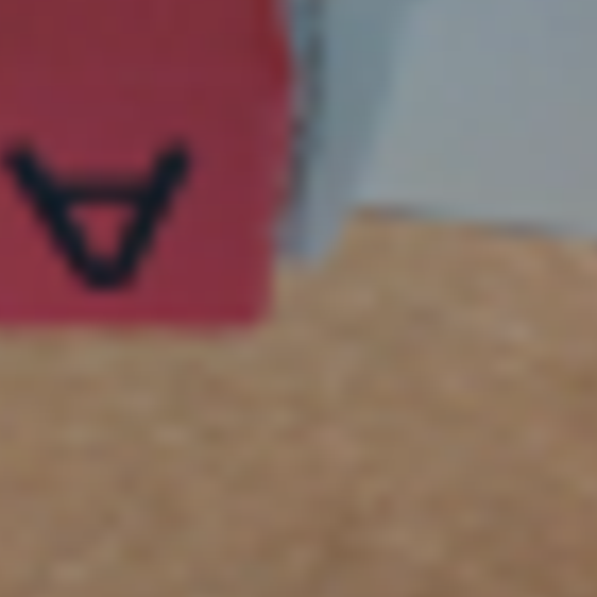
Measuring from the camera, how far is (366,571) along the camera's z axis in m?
0.53

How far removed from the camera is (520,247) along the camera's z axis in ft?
1.96

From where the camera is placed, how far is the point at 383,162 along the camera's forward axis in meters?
0.57

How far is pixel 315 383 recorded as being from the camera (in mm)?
555

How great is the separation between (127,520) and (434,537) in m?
0.09

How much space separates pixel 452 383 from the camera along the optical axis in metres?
0.57

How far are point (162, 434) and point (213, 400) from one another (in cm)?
2.0

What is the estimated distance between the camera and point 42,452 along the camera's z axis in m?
0.52

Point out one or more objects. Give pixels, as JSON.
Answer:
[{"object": "pink block", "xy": [93, 110]}]

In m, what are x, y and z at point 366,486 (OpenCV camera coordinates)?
(0.020, 0.055, 0.542)

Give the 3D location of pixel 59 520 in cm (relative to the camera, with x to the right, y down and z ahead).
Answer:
(-6.8, 6.3, 51.6)

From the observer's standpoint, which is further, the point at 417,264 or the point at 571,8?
the point at 417,264

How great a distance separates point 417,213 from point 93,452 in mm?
140

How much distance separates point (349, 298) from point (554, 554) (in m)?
0.10

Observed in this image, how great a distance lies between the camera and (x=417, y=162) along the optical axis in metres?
0.57

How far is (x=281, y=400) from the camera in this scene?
0.55m
